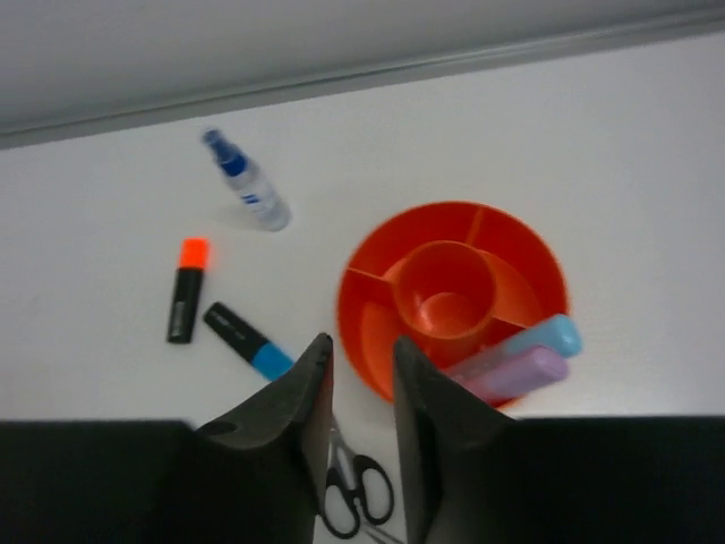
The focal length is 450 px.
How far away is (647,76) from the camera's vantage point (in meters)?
0.42

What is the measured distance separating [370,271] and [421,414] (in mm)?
240

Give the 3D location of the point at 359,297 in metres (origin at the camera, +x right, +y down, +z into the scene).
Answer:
(-0.006, 0.017, 0.330)

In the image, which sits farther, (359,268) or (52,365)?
(52,365)

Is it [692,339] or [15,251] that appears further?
[15,251]

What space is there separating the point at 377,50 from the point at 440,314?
343 millimetres

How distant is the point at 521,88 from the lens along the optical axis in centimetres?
44.8

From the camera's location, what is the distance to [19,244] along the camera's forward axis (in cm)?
51.1

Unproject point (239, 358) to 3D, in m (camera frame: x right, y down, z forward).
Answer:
(-0.116, 0.075, 0.401)

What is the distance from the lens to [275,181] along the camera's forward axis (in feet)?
1.53

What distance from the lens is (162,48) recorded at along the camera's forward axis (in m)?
0.52

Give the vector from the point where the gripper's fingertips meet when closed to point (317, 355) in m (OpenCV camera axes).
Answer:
(-0.012, -0.002, -0.028)

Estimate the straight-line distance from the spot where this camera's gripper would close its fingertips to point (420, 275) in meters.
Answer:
0.16

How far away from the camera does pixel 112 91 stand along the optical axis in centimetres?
57.5

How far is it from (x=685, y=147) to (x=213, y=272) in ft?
1.48

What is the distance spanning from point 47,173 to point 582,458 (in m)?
0.67

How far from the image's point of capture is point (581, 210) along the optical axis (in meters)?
0.39

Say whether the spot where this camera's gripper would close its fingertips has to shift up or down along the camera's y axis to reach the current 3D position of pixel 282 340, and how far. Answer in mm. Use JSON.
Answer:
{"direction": "down", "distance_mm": 35}

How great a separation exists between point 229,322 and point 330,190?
0.529ft

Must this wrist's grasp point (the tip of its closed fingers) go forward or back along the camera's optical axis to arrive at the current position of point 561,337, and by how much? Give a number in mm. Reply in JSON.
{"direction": "forward", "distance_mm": 87}

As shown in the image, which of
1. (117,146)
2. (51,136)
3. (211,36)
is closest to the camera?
(211,36)

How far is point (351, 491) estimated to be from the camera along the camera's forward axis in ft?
1.11

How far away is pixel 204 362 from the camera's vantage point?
407 millimetres

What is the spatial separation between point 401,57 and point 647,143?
0.921 ft

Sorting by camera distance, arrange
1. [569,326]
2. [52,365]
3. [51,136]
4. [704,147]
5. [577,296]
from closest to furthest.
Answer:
[569,326] < [577,296] < [704,147] < [52,365] < [51,136]

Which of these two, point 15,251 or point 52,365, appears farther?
point 15,251

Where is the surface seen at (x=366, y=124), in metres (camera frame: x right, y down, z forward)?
(-0.002, -0.160, 0.472)
